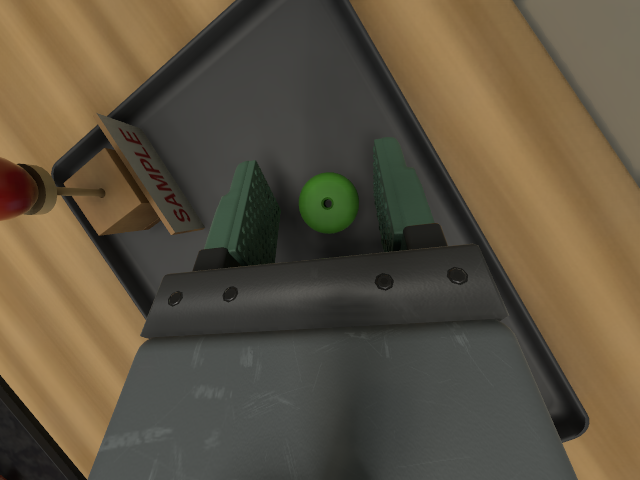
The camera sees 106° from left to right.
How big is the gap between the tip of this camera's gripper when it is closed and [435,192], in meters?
0.07

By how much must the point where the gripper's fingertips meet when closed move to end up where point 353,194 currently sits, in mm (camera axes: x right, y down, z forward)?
(20, 5, 15)

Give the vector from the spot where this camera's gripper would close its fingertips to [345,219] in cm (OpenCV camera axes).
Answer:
(1.5, 1.9, 1.7)

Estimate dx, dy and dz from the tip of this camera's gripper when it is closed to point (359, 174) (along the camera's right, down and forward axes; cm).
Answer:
(2.5, -0.9, 2.5)

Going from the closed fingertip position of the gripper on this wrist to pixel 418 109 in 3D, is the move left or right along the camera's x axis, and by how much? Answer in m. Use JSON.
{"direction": "right", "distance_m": 0.059}

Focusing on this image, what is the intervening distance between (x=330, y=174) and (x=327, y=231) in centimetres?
3.4

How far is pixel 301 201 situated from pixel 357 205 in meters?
0.03

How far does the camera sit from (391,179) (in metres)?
0.09

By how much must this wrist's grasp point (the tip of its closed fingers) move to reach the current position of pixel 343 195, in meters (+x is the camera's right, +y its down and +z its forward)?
(0.014, 0.006, 0.015)

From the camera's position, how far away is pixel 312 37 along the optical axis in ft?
0.47

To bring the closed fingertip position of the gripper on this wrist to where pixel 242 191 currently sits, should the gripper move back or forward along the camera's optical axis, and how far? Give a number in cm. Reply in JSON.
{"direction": "back", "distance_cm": 2.3}

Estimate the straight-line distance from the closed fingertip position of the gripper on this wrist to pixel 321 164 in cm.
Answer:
3.1

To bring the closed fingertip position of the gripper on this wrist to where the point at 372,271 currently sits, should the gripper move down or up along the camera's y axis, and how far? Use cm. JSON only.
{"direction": "down", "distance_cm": 4.0}

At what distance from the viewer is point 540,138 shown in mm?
140

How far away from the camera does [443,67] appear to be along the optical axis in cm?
14.1

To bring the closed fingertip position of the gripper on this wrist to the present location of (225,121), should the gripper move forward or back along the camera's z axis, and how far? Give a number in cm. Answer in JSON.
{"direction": "forward", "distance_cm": 3.1}

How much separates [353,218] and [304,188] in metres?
0.04

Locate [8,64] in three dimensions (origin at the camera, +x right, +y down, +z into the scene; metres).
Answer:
(-0.229, -0.129, 0.177)

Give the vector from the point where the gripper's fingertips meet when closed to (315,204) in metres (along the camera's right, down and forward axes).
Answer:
(-0.003, 0.010, 0.018)

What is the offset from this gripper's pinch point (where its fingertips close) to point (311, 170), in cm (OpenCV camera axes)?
(-0.6, -1.3, 2.8)
